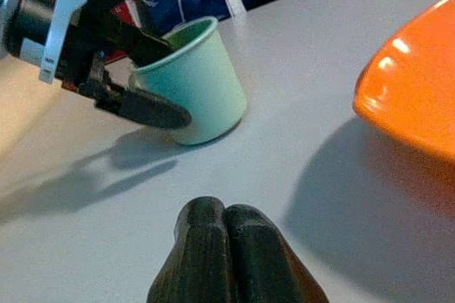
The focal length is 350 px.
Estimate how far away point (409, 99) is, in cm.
19.6
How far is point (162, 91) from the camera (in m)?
0.274
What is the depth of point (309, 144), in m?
0.241
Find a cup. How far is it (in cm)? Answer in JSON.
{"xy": [197, 78], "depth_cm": 27.0}
